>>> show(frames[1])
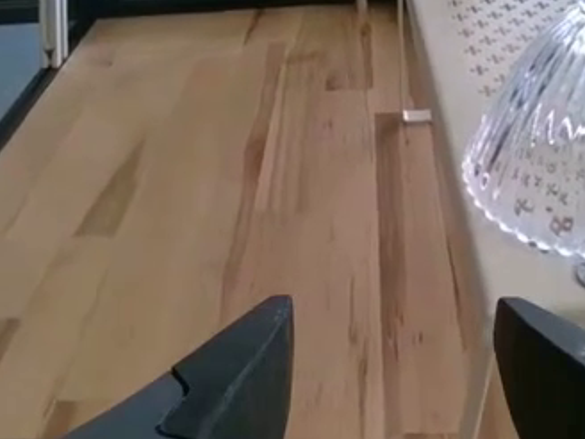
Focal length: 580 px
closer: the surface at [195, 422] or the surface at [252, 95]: the surface at [195, 422]
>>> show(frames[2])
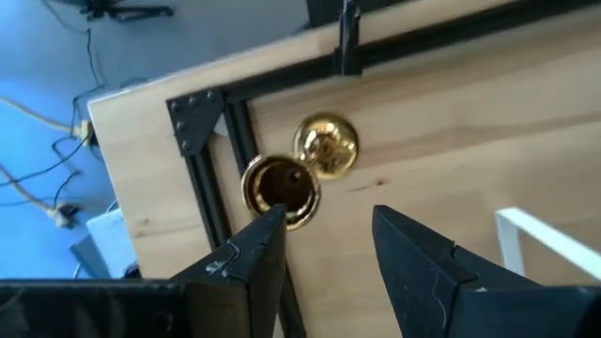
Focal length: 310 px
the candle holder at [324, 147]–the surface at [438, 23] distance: 152mm
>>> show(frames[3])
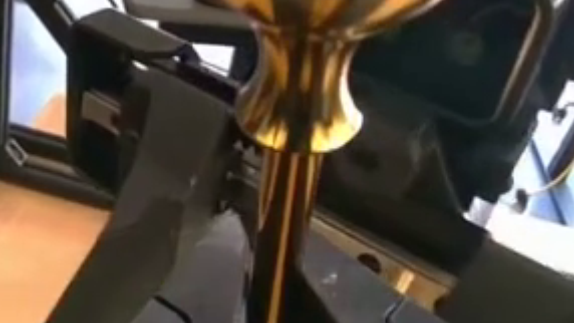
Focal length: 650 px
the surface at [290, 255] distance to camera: 86mm
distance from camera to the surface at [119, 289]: 121mm
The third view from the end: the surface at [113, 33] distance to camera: 653mm
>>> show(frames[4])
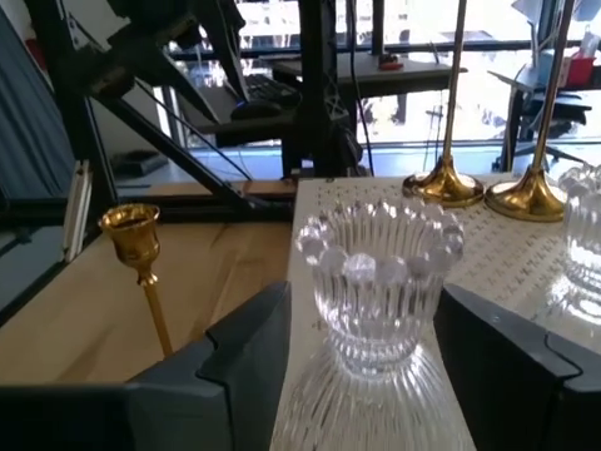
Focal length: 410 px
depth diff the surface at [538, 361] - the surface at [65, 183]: -2945mm
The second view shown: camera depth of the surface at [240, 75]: 317mm
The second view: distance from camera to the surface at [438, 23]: 268mm
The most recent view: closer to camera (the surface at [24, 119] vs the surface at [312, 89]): the surface at [312, 89]
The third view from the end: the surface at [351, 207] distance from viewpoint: 322mm
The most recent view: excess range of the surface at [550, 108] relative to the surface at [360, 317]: 176mm
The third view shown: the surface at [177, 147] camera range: 146mm
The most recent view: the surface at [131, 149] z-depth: 3576mm
